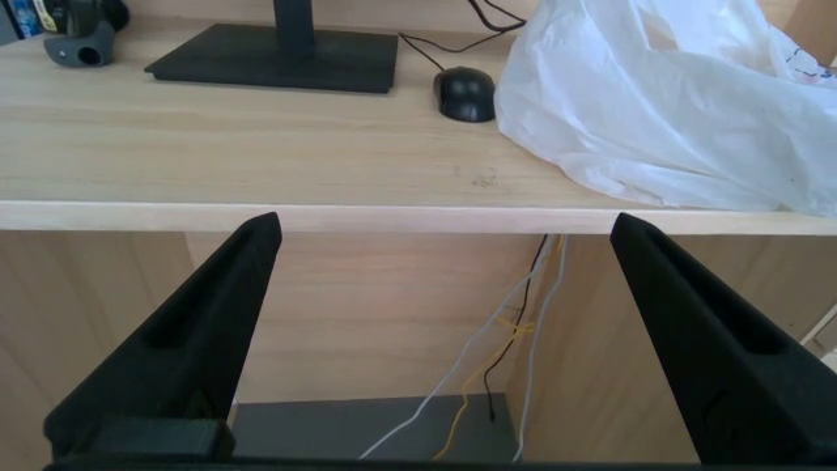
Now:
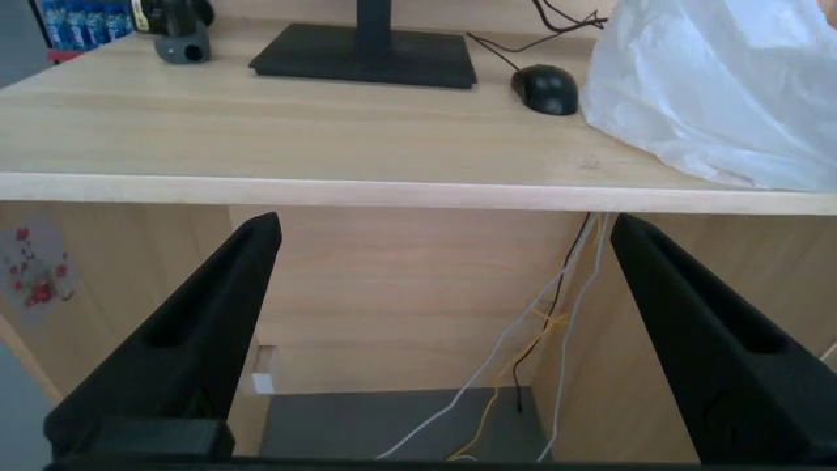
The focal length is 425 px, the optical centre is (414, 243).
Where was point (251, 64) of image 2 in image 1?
[148, 68]
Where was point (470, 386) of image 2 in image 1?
[436, 394]
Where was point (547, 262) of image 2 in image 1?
[512, 268]
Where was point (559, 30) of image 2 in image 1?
[500, 29]
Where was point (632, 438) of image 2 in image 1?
[593, 452]
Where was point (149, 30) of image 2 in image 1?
[57, 31]
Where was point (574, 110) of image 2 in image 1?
[491, 117]
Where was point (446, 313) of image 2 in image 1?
[411, 320]
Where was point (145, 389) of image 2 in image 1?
on the gripper
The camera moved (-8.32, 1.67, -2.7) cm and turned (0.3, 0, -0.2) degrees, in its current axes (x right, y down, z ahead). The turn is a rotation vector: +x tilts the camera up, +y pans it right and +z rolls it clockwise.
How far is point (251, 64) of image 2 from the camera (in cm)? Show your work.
In image 1: (148, 68)
Lens distortion: small
Corrected for the turn = (148, 68) rotated by (-0.3, 0, 0.2) degrees = (149, 70)
Parallax in x = 149 − 251 = -102 px
Pixels from centre = 149 − 414 = -265 px
Depth = (focal length × move right − pixels from centre × move ahead) ÷ parallax = (425 × (-8.32) − (-265) × (-2.7)) ÷ (-102) = (-3536 − 715.5) ÷ (-102) = -4251.5 ÷ (-102) = 41.7 cm
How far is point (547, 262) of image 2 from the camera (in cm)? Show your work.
In image 1: (512, 268)
Lens distortion: small
Corrected for the turn = (512, 268) rotated by (-0.3, 0, 0.2) degrees = (512, 271)
Parallax in x = 512 − 547 = -35 px
Pixels from centre = 512 − 414 = 98 px
Depth = (focal length × move right − pixels from centre × move ahead) ÷ parallax = (425 × (-8.32) − 98 × (-2.7)) ÷ (-35) = (-3536 − (-264.6)) ÷ (-35) = -3271.4 ÷ (-35) = 93.5 cm
